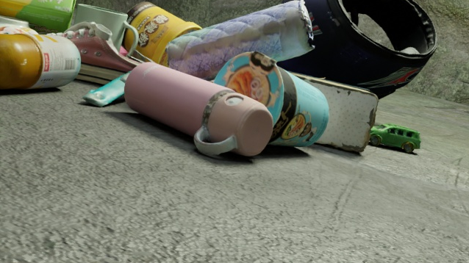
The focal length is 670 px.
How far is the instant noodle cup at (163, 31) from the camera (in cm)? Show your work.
Edge pixels: (139, 3), (198, 29)
Physical size parallel to the image plane ≈ 11.3 cm
Apparent size = √((198 - 139)² + (29 - 3)²) = 64 px
Depth = focal length · physical size / apparent size = 670 · 11.3 / 64 = 118.3 cm
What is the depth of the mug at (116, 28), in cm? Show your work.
Edge pixels: (76, 6), (138, 41)
Physical size parallel to the image plane ≈ 11.8 cm
Apparent size = √((138 - 76)² + (41 - 6)²) = 71 px
Depth = focal length · physical size / apparent size = 670 · 11.8 / 71 = 111.4 cm
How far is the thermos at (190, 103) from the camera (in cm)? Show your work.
Edge pixels: (125, 81), (268, 142)
Physical size parallel to the image plane ≈ 17.5 cm
Apparent size = √((268 - 125)² + (142 - 81)²) = 155 px
Depth = focal length · physical size / apparent size = 670 · 17.5 / 155 = 75.6 cm
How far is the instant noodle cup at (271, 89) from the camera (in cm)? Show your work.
Edge pixels: (239, 55), (316, 141)
Physical size parallel to the image plane ≈ 13.9 cm
Apparent size = √((316 - 239)² + (141 - 55)²) = 115 px
Depth = focal length · physical size / apparent size = 670 · 13.9 / 115 = 81.0 cm
